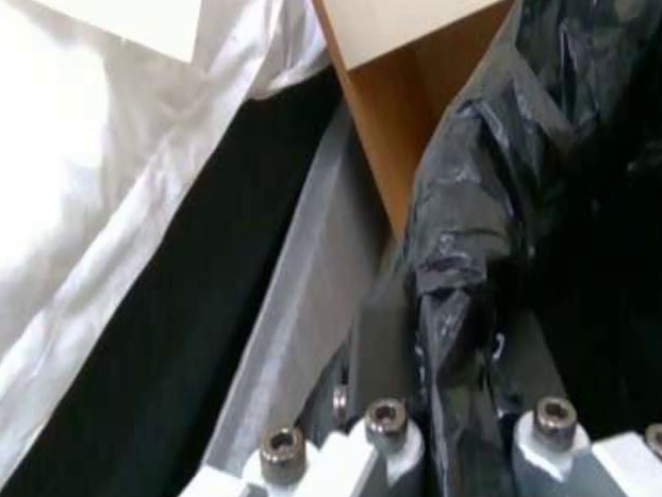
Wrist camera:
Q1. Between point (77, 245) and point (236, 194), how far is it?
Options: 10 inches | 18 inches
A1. 10 inches

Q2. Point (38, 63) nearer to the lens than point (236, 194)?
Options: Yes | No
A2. Yes

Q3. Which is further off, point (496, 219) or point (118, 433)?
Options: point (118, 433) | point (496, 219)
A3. point (118, 433)

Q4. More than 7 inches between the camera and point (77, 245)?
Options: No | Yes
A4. Yes

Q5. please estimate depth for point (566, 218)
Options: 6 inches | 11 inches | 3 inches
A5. 6 inches

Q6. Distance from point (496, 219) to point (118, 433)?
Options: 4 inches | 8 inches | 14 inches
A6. 14 inches

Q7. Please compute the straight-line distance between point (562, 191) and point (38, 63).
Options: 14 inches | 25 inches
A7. 14 inches

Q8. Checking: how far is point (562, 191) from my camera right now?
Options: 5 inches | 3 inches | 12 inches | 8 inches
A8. 5 inches

